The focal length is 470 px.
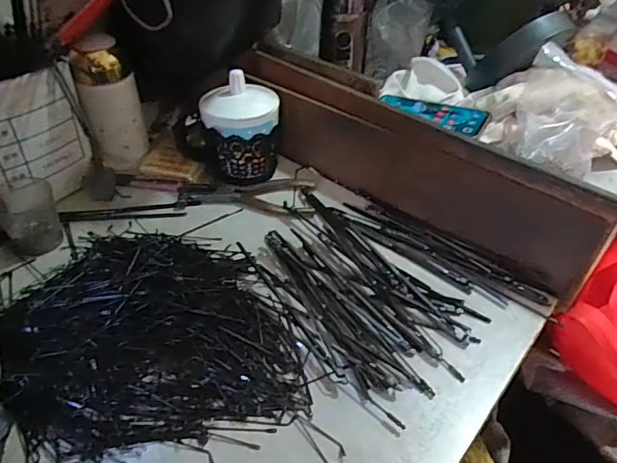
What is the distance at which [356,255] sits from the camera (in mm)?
498

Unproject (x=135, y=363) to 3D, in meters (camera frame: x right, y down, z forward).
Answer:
(-0.148, 0.113, 0.406)

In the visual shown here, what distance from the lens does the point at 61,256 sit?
519 mm

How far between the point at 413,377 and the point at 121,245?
334 mm

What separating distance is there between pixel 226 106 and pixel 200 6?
117 millimetres

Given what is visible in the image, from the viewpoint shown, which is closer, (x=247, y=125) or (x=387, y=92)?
(x=247, y=125)

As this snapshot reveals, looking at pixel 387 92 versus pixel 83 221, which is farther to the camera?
pixel 387 92

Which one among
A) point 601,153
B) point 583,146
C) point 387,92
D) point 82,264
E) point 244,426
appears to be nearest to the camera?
point 244,426

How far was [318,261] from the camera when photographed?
0.51 m

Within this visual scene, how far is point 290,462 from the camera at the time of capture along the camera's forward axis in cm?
35.4

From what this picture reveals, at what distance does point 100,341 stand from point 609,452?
0.65m

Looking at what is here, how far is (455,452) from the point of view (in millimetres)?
364

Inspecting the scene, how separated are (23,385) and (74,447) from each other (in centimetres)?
6.9

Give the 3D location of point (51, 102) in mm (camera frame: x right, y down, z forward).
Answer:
(-287, -144, 530)

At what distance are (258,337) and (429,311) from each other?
165mm

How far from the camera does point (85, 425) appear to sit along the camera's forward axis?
1.210 ft

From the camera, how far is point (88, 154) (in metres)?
0.60

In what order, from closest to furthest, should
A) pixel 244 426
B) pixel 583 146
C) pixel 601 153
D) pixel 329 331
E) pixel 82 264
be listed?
1. pixel 244 426
2. pixel 329 331
3. pixel 82 264
4. pixel 583 146
5. pixel 601 153

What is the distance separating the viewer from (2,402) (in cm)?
36.1

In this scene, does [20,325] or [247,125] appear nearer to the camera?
[20,325]

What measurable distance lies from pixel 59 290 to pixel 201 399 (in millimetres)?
198

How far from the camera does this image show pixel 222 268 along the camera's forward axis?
19.52 inches

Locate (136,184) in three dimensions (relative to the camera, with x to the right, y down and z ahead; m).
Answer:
(-0.225, -0.062, 0.621)
